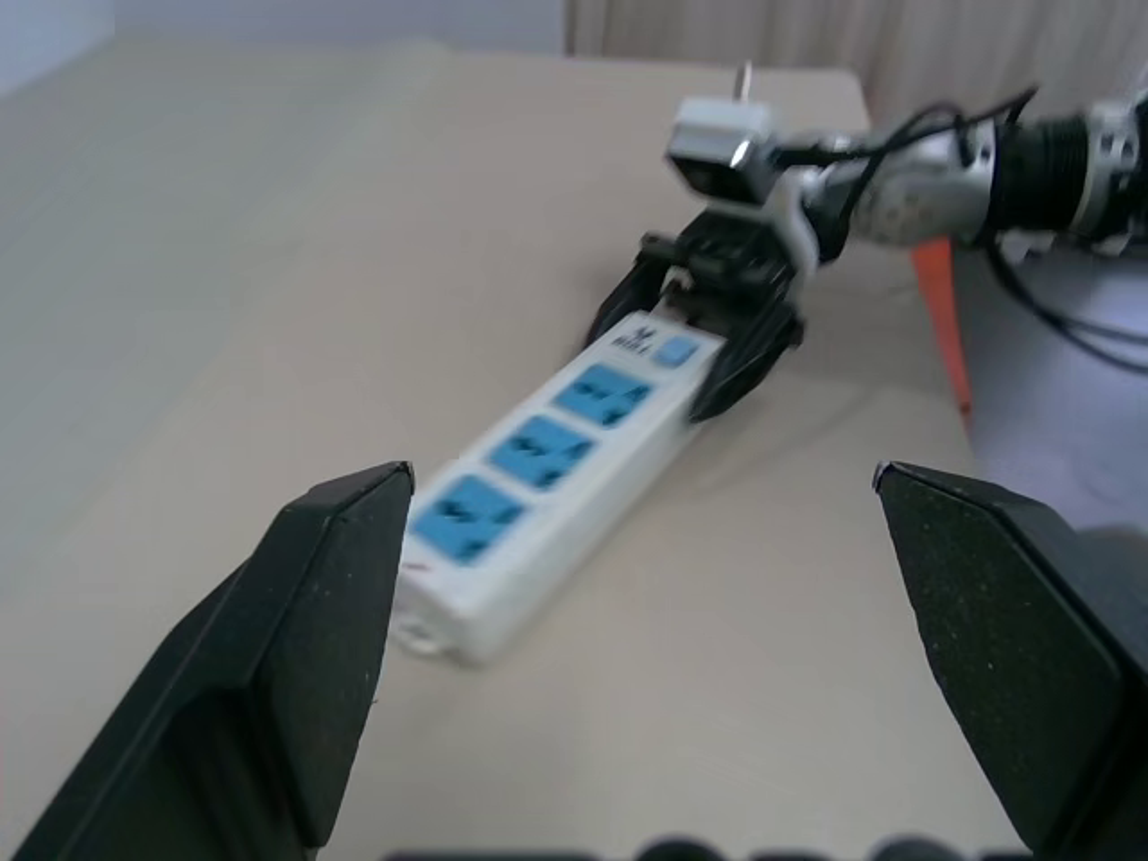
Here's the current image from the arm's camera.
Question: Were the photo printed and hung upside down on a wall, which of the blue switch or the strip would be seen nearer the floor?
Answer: The blue switch.

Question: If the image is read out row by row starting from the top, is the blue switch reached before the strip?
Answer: Yes.

